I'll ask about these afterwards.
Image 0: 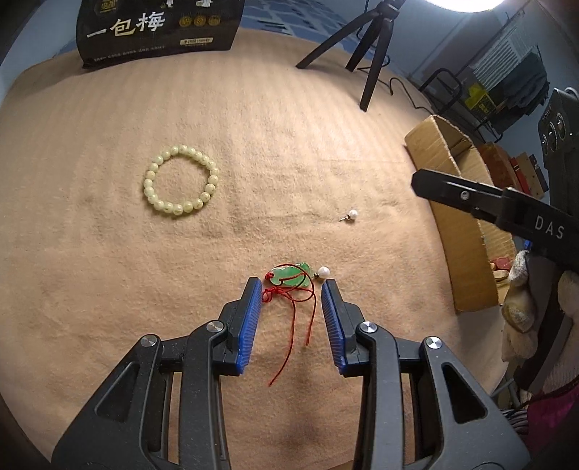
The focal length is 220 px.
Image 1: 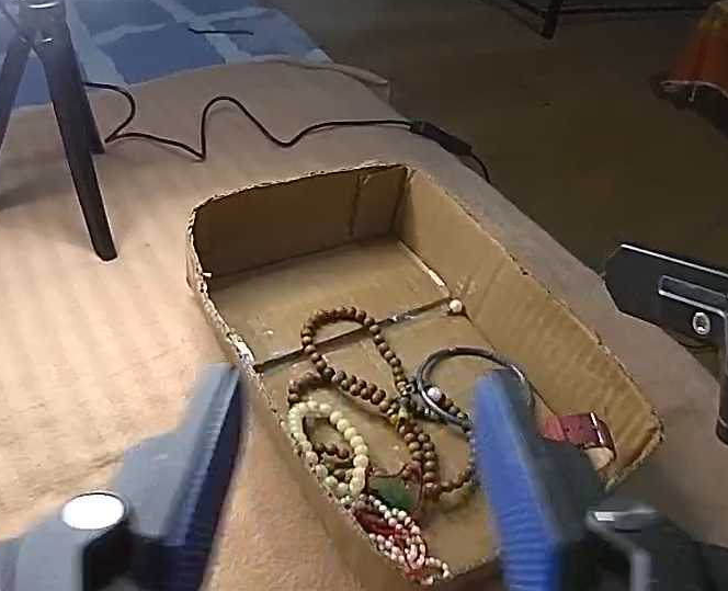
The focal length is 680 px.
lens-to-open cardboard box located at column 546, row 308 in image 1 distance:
38.7 cm
